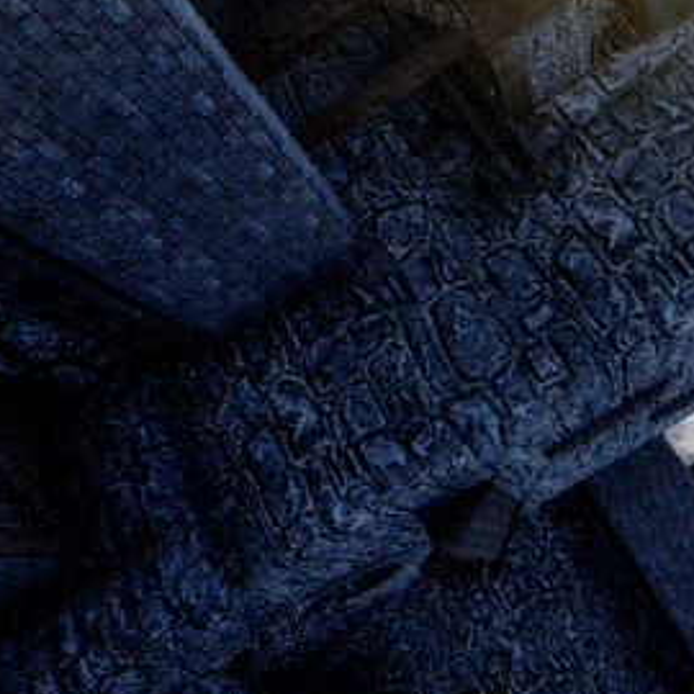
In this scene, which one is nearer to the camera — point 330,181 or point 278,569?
point 278,569

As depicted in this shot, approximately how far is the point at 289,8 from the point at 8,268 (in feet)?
13.3

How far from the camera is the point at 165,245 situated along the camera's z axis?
364 inches

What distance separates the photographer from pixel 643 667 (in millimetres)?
22278

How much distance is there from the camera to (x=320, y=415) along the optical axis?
11.5m

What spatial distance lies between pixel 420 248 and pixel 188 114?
4858 millimetres

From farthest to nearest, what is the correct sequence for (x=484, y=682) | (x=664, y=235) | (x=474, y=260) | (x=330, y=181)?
(x=484, y=682)
(x=330, y=181)
(x=474, y=260)
(x=664, y=235)

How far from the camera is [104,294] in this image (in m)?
9.78

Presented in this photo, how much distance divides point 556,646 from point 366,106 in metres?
17.6

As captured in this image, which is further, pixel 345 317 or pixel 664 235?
pixel 345 317

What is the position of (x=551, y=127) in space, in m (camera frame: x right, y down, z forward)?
(2.88, -3.12, 11.21)

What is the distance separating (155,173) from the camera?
8.06m

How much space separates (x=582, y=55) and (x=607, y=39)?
0.79 m

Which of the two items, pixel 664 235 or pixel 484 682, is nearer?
pixel 664 235

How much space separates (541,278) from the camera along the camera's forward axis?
36.0 ft

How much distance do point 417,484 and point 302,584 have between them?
3.21 meters

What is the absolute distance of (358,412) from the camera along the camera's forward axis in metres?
11.3

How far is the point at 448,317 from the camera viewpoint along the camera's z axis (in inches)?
443

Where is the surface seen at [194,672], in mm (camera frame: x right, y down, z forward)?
(-2316, 4790, 13420)

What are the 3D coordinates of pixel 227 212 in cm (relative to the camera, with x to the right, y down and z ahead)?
(-136, -158, 923)

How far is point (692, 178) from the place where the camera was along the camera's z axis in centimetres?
1066

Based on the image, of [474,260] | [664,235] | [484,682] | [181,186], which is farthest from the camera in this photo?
[484,682]

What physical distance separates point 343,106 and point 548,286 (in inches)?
142
